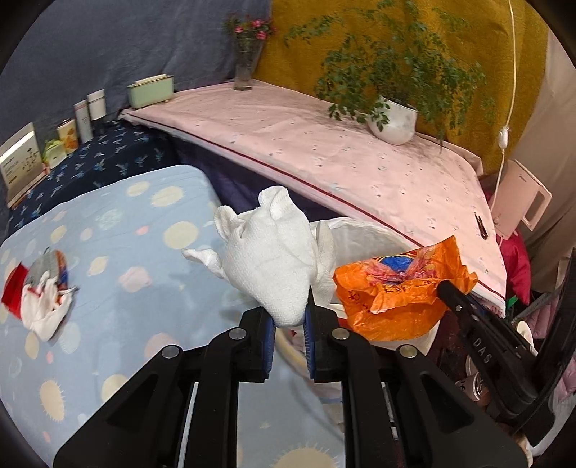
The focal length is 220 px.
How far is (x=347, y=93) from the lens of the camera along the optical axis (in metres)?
0.529

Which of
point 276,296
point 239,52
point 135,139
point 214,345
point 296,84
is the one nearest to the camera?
point 214,345

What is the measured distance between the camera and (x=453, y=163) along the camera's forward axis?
623 millimetres

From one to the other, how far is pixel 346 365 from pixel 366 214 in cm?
32.2

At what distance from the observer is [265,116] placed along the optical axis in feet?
2.018

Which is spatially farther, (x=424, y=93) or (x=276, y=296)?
(x=424, y=93)

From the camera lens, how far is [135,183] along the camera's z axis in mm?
371

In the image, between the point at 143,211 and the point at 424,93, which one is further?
the point at 424,93

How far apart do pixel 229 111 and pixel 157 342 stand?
2.217 feet

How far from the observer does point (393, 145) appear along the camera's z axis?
2.001 ft

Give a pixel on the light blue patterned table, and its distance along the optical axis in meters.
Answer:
(126, 252), 0.261 meters

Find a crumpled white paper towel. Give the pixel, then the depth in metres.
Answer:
[274, 259], 0.111 metres

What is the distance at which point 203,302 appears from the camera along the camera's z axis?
9.27 inches

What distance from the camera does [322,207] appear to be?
39.5cm

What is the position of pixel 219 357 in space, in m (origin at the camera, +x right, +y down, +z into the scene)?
(-0.022, 0.040, 0.061)

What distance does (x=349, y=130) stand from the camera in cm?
62.2

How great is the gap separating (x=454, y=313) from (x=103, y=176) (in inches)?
33.42

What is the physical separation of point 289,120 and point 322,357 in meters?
0.660

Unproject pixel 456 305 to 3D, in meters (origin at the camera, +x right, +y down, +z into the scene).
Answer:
(0.142, 0.060, 0.141)
